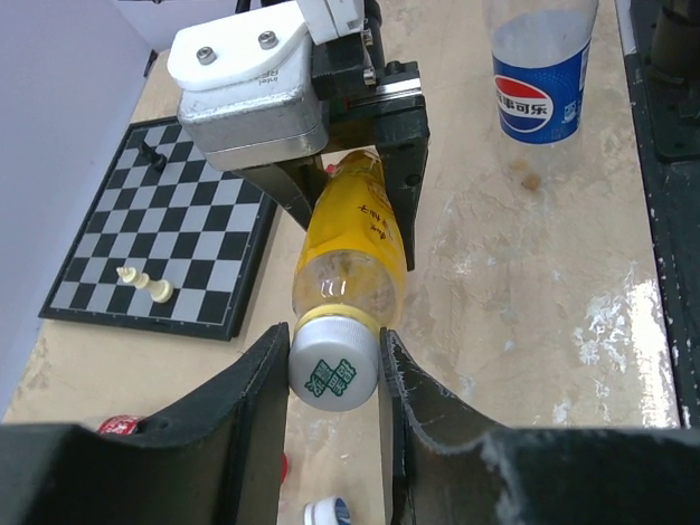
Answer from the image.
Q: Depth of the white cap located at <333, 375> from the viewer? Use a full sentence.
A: The white cap located at <333, 375> has a depth from the camera of 13.4 centimetres.
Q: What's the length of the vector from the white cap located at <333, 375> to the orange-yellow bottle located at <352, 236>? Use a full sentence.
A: The distance separating the white cap located at <333, 375> and the orange-yellow bottle located at <352, 236> is roughly 6.5 centimetres.
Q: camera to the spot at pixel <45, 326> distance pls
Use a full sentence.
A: Measured from the camera, the spot at pixel <45, 326> is 58.2 centimetres away.
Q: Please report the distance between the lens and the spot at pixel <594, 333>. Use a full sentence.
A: The camera is separated from the spot at pixel <594, 333> by 32.4 centimetres.
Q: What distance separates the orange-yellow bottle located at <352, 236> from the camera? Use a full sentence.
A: From where the picture was taken, the orange-yellow bottle located at <352, 236> is about 17.9 centimetres away.
